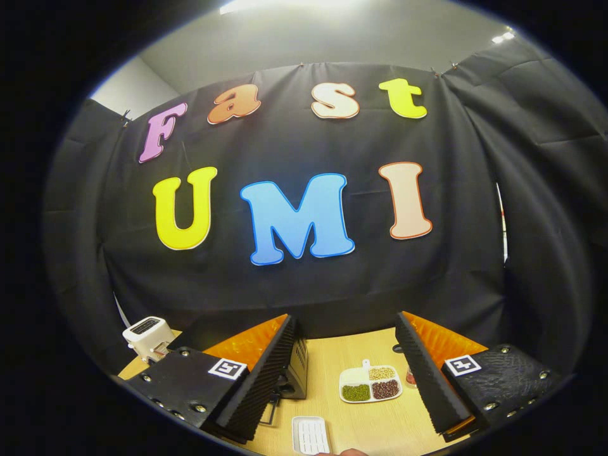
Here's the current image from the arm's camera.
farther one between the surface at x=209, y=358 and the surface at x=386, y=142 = surface at x=386, y=142
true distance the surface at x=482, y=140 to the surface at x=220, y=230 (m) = 1.09
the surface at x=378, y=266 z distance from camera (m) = 0.60
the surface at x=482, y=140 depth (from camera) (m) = 0.52
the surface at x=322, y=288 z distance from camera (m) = 0.62
